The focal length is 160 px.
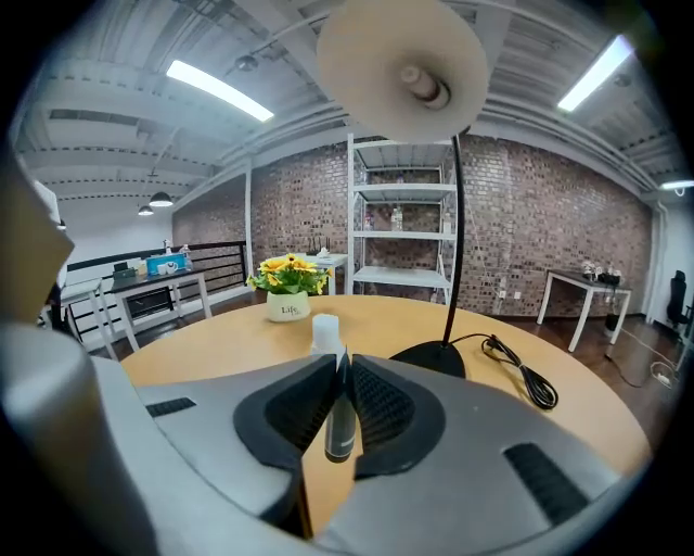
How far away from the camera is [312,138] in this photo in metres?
2.154

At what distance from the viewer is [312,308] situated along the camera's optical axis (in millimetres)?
513

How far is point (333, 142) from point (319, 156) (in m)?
0.304

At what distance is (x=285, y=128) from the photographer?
6.160 ft

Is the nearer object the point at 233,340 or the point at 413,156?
the point at 233,340

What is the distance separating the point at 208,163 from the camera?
9.449 feet

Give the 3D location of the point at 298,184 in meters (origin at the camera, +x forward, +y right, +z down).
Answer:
(2.416, -0.711, -1.400)

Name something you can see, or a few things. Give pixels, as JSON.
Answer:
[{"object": "slim dark bottle", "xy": [337, 421]}]

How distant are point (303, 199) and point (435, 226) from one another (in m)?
1.965

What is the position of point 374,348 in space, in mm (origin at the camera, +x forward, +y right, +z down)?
(323, 67, 163)

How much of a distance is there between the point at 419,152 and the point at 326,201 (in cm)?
139.3

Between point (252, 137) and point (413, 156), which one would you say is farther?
point (252, 137)

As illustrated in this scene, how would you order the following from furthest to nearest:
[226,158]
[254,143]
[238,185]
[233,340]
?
[238,185]
[226,158]
[254,143]
[233,340]

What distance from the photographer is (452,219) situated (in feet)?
5.662

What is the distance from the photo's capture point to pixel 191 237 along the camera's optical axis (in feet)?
13.379

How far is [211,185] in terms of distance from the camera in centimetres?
321.2

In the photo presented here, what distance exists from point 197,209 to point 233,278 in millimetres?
2961

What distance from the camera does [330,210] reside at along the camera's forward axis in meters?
2.309
